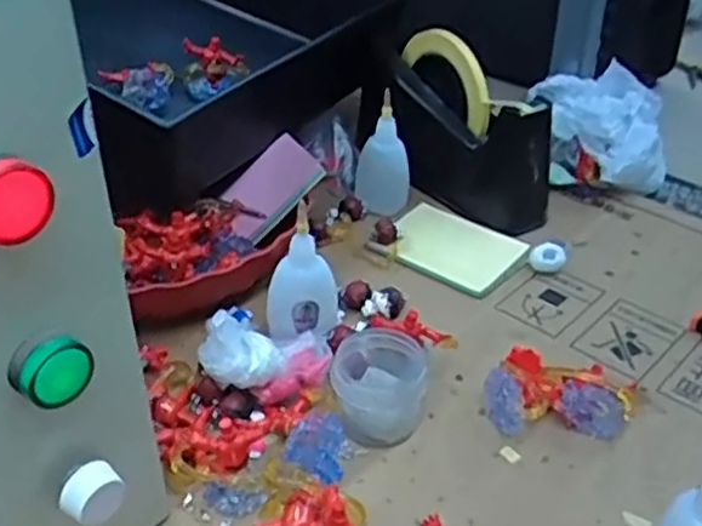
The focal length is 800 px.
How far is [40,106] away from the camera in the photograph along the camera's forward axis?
0.269m

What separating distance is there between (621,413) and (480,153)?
25.7 centimetres

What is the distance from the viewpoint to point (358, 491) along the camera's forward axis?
0.432 metres

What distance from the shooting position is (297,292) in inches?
19.84

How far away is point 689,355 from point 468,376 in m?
0.146

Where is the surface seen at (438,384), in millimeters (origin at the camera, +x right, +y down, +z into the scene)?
(54, 75, 493)

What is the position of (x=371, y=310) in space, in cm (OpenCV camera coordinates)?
(1.4, 3.3, 54.6)

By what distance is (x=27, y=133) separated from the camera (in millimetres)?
267

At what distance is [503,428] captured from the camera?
1.537ft

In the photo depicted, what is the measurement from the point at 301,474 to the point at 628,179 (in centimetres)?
39.8

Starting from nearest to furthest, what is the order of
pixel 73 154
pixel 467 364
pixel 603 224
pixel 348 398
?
pixel 73 154 < pixel 348 398 < pixel 467 364 < pixel 603 224

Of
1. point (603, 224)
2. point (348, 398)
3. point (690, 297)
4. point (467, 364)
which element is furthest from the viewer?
point (603, 224)

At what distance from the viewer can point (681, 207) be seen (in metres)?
0.673

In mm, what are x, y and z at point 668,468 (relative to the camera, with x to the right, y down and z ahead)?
(177, 114, 447)

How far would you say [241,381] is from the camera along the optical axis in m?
0.455

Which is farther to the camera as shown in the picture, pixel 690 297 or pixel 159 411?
pixel 690 297

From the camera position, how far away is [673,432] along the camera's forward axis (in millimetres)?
470

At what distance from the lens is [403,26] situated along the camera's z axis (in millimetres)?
754

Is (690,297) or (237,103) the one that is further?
(237,103)

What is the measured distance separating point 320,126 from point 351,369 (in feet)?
0.881

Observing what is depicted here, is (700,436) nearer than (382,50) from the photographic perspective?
Yes

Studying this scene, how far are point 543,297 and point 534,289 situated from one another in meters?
0.010

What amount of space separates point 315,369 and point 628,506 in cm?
19.0
